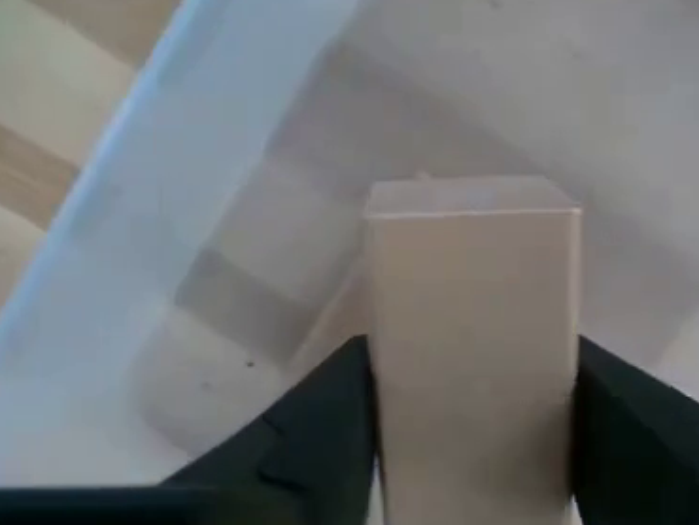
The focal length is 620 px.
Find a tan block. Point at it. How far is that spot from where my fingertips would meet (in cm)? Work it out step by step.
Where the fingertips would meet: at (470, 358), depth ≈ 10.9 cm
Tan block: at (471, 240), depth ≈ 8.3 cm
Ahead = object depth − fingertip depth = 8.3 − 10.9 = -2.6 cm
Right of the fingertips ≈ -0.2 cm
Down from the fingertips ≈ -2.0 cm
Straight-line distance = √(ahead² + right² + down²) = √((-2.6)² + (-0.2)² + (-2.0)²) = 3.3 cm
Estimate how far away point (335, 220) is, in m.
0.150
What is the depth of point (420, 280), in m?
0.084
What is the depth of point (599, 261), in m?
0.154
